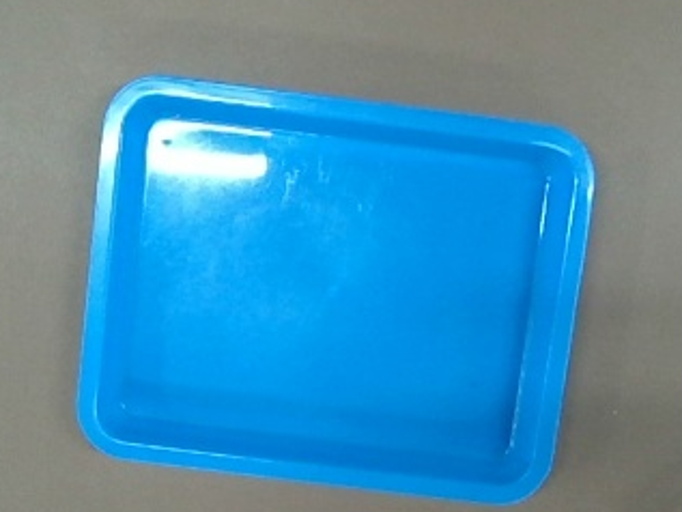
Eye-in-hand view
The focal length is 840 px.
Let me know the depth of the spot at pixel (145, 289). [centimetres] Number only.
59.7
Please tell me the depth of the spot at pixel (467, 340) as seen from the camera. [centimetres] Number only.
60.1
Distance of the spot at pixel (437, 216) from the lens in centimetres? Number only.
59.6
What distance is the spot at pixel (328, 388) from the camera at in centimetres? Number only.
60.2
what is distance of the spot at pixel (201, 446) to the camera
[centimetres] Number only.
58.1
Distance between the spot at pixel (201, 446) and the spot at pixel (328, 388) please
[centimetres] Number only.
9.9
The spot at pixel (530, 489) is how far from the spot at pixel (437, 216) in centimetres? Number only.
20.3
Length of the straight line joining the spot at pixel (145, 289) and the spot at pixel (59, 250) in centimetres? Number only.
6.7
